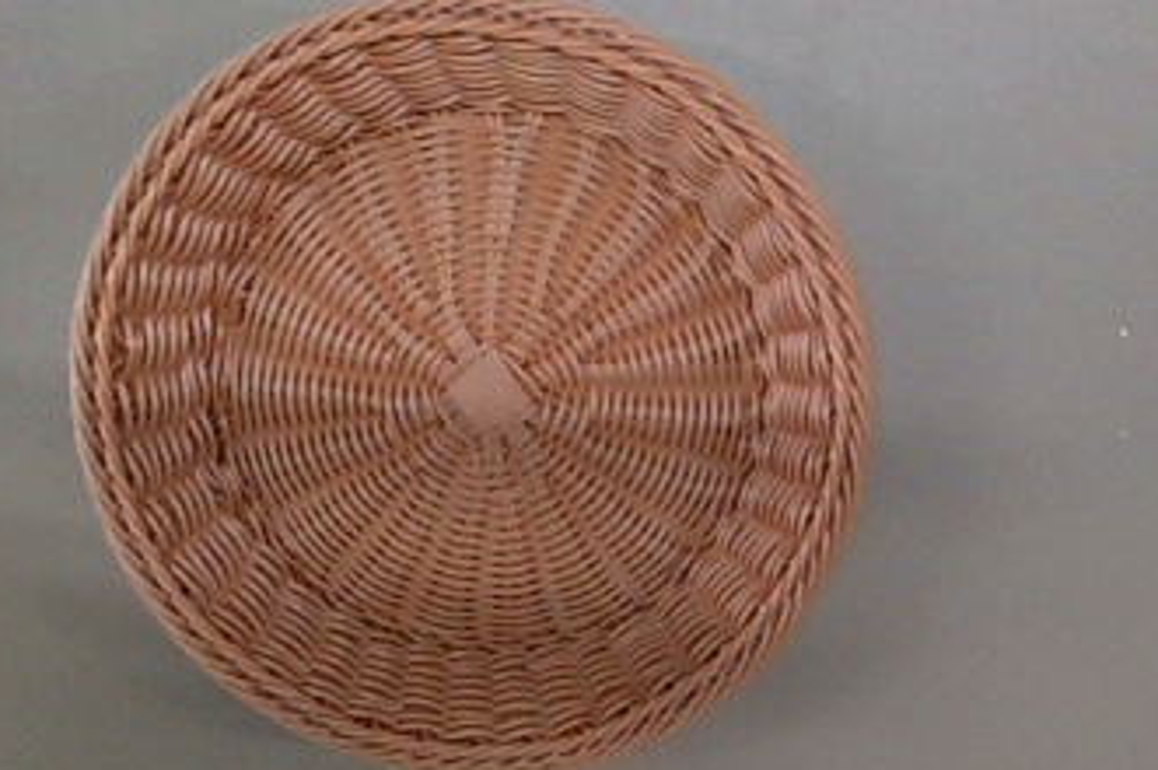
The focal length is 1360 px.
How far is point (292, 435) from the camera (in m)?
0.544
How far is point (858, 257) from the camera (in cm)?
54.8
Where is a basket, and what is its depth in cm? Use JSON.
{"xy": [474, 351], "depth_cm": 53.8}
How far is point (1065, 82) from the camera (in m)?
0.534
